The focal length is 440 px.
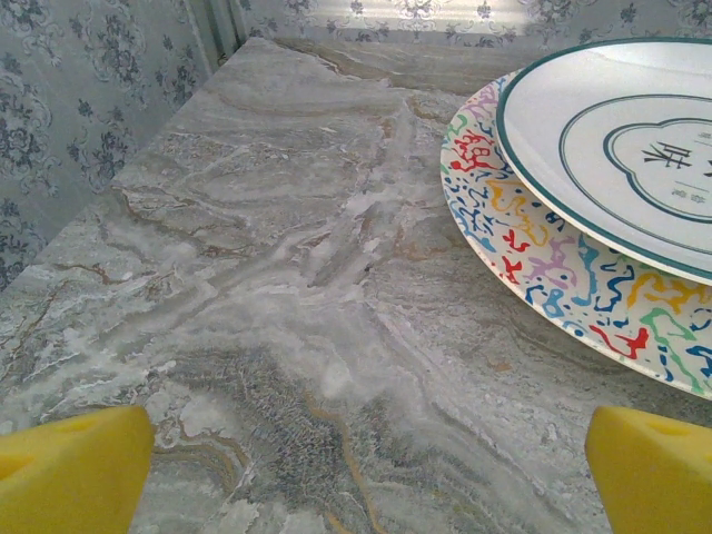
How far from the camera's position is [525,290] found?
0.17 m

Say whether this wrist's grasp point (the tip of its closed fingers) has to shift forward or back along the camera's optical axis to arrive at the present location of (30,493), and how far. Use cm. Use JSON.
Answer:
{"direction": "back", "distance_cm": 3.0}

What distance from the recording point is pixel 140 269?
0.733ft

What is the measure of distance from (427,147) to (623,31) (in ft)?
0.77

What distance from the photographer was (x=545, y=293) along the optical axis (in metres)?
0.17

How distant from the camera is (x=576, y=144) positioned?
23.0 cm

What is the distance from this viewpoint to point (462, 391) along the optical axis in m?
0.17

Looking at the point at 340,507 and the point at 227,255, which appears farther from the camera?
the point at 227,255

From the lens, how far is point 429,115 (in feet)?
0.99

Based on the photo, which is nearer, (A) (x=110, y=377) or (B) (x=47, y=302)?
(A) (x=110, y=377)

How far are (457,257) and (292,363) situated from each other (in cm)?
9.4

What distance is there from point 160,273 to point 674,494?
21.7 centimetres

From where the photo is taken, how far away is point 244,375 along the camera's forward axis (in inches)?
7.08

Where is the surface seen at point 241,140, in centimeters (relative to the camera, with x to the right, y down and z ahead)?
(-8.1, -8.6, 29.6)

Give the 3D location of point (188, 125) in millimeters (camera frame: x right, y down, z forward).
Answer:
(-125, -103, 313)

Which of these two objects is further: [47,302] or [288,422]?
[47,302]

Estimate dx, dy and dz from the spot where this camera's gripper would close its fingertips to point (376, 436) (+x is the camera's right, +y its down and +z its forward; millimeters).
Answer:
(4, 27, 67)

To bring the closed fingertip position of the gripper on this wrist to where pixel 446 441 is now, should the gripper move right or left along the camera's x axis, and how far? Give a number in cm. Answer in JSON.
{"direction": "right", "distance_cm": 2.9}

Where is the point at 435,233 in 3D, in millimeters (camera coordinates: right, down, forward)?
(38, -18, 226)

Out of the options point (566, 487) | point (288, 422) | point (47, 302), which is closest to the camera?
point (566, 487)

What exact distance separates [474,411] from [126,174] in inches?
9.96

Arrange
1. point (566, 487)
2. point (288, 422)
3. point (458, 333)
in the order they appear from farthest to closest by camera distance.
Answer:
point (458, 333) → point (288, 422) → point (566, 487)

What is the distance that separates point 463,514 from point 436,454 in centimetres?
2.0

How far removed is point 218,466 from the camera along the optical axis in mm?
157

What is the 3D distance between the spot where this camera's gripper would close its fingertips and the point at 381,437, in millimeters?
72

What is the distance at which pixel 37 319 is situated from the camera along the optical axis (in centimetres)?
20.6

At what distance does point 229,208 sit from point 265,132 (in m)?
0.08
